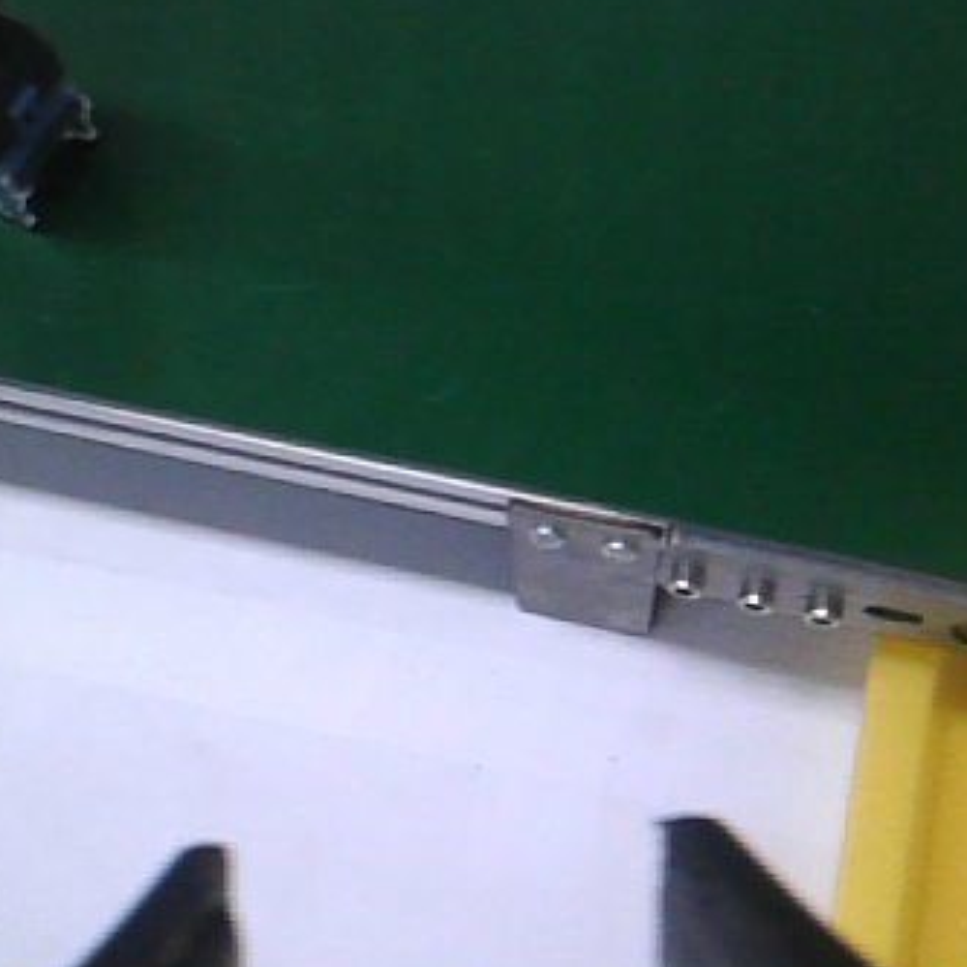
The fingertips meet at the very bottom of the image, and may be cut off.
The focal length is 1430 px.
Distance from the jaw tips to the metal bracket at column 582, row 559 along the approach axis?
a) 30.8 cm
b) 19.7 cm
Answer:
b
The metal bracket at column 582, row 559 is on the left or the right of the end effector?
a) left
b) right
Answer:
b
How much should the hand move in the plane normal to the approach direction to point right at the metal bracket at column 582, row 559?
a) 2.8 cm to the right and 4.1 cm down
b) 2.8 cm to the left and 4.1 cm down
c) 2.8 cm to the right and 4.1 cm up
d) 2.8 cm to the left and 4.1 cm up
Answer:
a
